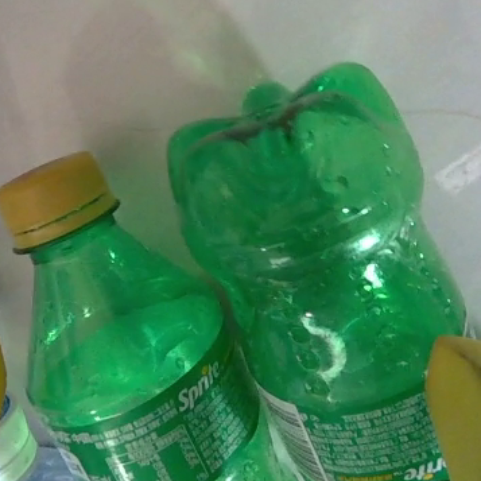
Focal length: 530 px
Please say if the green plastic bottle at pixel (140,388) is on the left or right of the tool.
Left.
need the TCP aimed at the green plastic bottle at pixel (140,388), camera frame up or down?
Down.
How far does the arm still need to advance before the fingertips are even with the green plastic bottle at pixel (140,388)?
23 mm.
